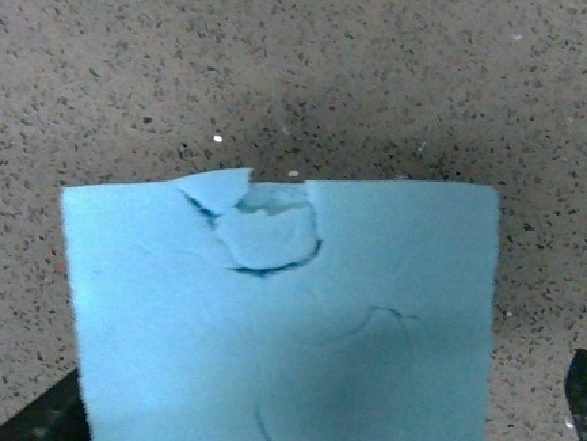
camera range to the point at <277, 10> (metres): 0.20
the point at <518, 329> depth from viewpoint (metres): 0.20
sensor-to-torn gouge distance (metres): 0.07
